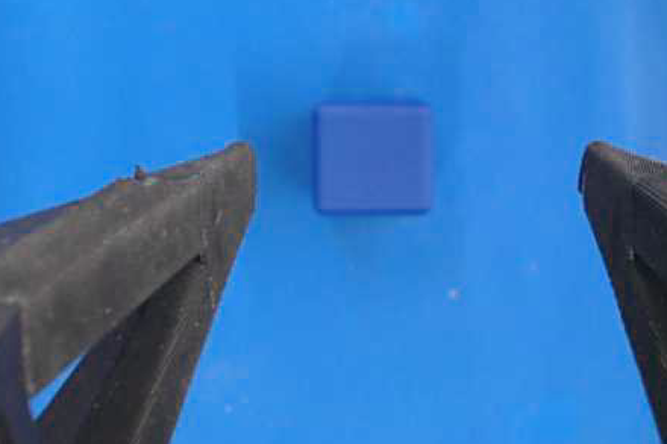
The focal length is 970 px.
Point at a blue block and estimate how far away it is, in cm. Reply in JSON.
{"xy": [375, 158], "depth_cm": 30.7}
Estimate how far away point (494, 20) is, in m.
0.356
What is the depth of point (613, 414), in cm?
36.5
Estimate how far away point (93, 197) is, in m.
0.130
